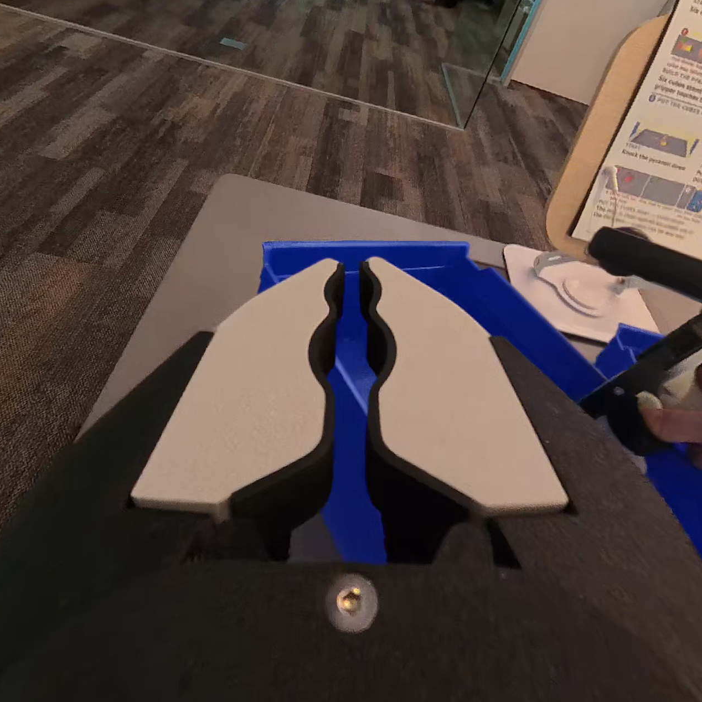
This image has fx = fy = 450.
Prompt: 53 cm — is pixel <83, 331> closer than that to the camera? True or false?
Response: False

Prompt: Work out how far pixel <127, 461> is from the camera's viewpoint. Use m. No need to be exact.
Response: It's 0.07 m away.

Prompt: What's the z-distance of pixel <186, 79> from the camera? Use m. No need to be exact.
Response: I'd estimate 2.26 m.

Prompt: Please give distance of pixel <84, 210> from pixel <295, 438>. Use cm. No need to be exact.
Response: About 177 cm, straight-line.

